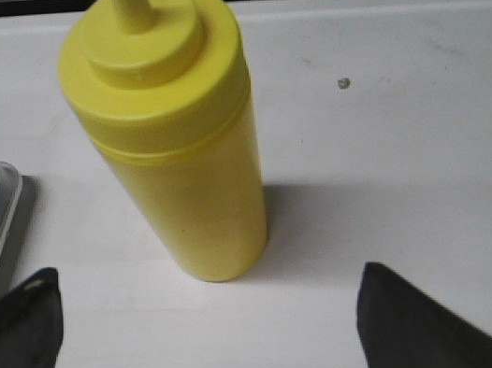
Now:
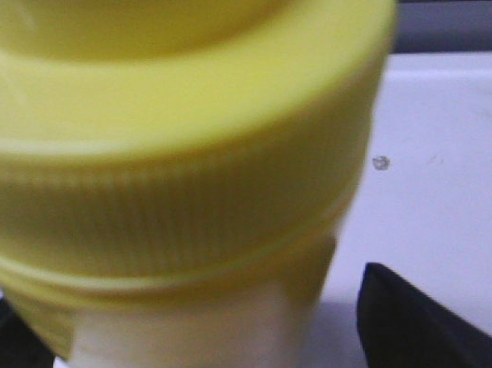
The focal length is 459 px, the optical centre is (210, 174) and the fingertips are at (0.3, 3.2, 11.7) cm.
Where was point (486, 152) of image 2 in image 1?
[423, 72]
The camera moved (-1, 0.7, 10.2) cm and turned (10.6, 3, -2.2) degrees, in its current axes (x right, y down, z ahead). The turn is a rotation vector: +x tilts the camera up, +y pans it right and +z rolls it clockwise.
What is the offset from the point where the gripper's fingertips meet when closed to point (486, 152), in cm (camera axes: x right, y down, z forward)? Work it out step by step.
Match in image 1: (423, 72)
Lens distortion: small
With the camera's turn undone = (423, 72) rotated by (-10.6, -3, 2.2) degrees = (392, 167)
Parallax in x = 392 − 486 = -94 px
Pixels from centre = 392 − 210 = 182 px
Depth = (focal length × move right − pixels from centre × move ahead) ÷ parallax = (459 × (-1) − 182 × 10.2) ÷ (-94) = (-459 − 1856.4) ÷ (-94) = -2315.4 ÷ (-94) = 24.6 cm
Right of the camera ≈ 14.6 cm
Down from the camera ≈ -1.1 cm
Offset = (right, down, depth) − fingertips = (14.6, -1.1, 24.6) − (0.3, 3.2, 11.7) = (14.3, -4.3, 12.9) cm
Between the fingers? no
